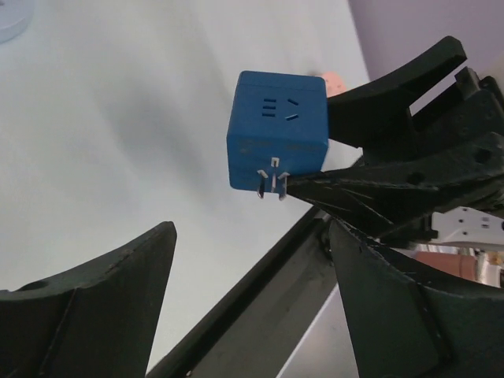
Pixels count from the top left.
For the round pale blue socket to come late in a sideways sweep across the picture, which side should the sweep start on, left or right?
right
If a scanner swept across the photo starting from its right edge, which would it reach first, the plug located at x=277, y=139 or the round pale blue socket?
the plug
